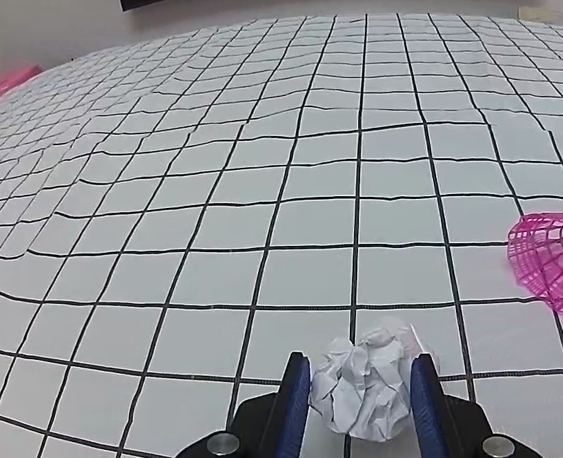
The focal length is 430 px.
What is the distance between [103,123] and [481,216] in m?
0.36

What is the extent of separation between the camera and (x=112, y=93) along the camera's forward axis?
1.590 feet

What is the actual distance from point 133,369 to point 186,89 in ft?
1.08

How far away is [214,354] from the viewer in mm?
178

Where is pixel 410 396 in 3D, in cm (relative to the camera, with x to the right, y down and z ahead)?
(3.5, 4.7, 10.8)

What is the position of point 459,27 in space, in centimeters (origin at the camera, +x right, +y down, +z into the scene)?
(22.6, -27.8, 48.9)

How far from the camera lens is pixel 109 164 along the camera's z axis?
335 millimetres

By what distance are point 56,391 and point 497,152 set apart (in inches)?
11.70

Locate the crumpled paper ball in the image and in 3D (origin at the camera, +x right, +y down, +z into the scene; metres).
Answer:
(369, 396), at (0.024, 0.047, 0.111)

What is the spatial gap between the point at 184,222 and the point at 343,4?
1.25 m

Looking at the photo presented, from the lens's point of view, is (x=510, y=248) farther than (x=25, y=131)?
No

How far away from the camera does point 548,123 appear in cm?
27.4

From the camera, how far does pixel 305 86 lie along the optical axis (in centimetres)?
37.5

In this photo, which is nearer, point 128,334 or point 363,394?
point 363,394

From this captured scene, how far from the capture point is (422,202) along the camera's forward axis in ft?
0.75

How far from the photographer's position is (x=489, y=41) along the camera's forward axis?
434 millimetres

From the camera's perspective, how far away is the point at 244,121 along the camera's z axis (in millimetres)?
344

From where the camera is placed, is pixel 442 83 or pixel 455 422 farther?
pixel 442 83

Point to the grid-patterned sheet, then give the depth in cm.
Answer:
(195,182), 28.4 cm
